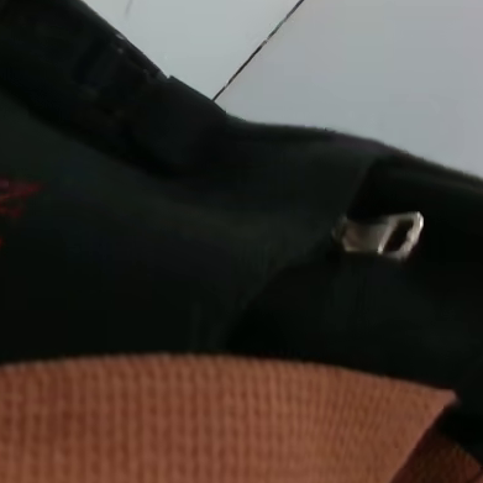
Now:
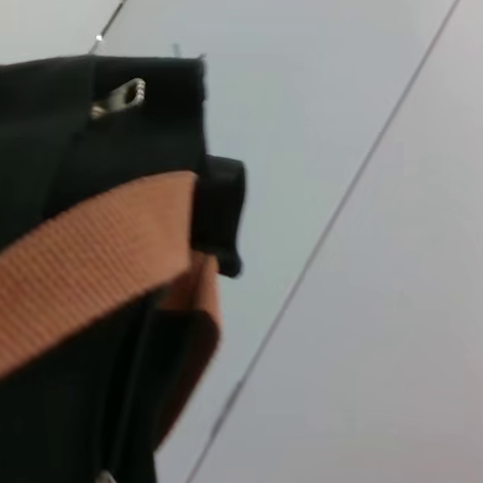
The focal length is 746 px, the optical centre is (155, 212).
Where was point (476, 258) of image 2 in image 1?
out of view
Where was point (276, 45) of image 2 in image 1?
[414, 102]
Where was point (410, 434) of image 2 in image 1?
out of view
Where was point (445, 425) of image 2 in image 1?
out of view
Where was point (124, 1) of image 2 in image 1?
[261, 40]
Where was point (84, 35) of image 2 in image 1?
[218, 68]
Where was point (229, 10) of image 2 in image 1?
[368, 62]
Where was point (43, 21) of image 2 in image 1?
[182, 50]
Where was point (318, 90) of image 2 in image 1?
[454, 153]
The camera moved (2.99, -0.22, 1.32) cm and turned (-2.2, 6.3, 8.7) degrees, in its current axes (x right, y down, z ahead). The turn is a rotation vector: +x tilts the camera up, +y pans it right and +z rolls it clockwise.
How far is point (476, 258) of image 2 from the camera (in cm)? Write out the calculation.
Same point in image 1: out of view, so can't triangulate
Depth ≈ 50.3 cm
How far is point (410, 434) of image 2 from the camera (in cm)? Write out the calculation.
Same point in image 1: out of view, so can't triangulate
Depth ≈ 47.7 cm
